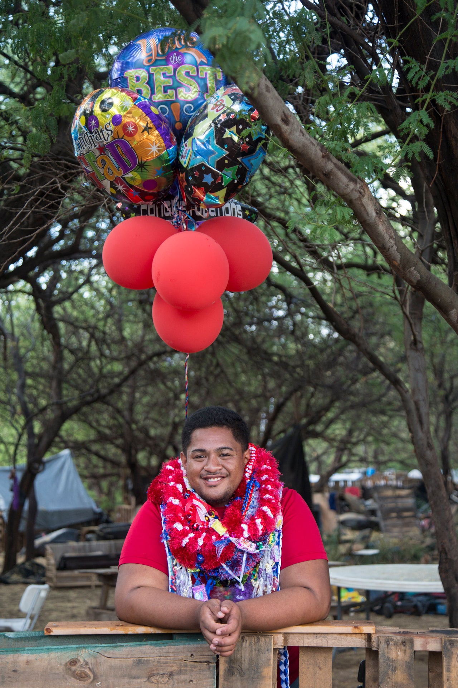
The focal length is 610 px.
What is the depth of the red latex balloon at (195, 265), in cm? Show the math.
Endpoints: (189, 231), (189, 309)
Real span ~ 27.7 cm
Span in the image = 309 - 231 = 78 px
Depth = focal length * real span / span in the image = 610 * 27.7 / 78 = 216.6 cm
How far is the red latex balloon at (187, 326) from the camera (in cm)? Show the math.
Endpoints: (152, 319), (223, 319)
Real span ~ 28.2 cm
Span in the image = 223 - 152 = 71 px
Depth = focal length * real span / span in the image = 610 * 28.2 / 71 = 242.3 cm
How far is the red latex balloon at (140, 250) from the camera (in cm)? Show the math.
Endpoints: (152, 216), (121, 285)
Real span ~ 30.2 cm
Span in the image = sqrt((152 - 121)**2 + (285 - 216)**2) = 76 px
Depth = focal length * real span / span in the image = 610 * 30.2 / 76 = 242.4 cm
